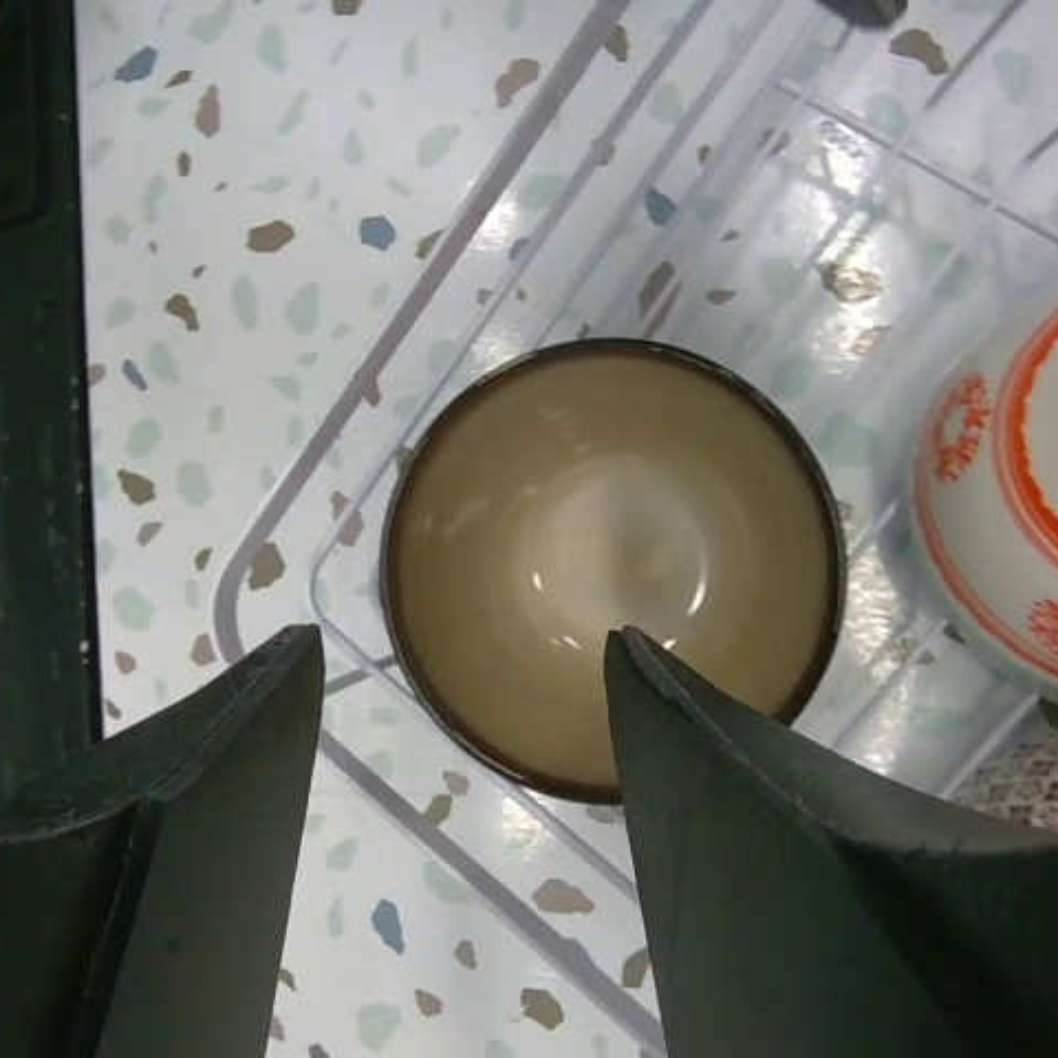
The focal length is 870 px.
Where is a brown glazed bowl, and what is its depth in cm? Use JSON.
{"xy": [609, 483], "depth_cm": 25.4}
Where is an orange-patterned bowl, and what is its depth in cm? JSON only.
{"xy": [1034, 461], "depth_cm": 18.6}
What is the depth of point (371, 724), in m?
0.320
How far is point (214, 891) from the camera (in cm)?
8.9
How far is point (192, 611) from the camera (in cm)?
34.5
